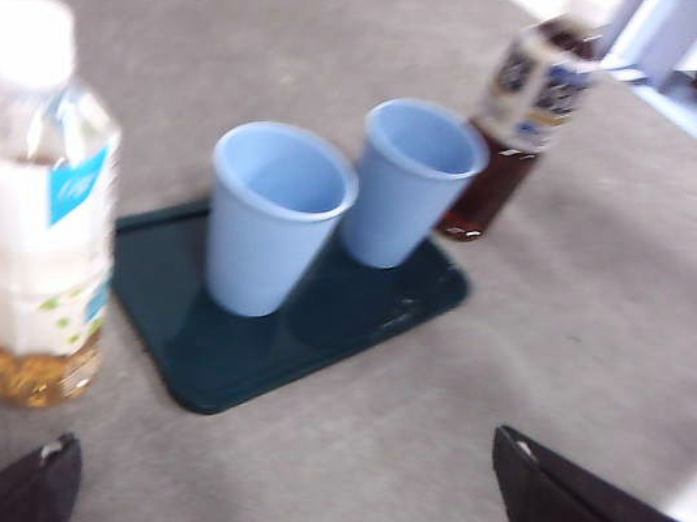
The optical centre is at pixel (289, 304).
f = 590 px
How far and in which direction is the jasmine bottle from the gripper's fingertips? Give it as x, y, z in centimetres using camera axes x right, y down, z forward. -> (-9.7, -6.2, 9.4)
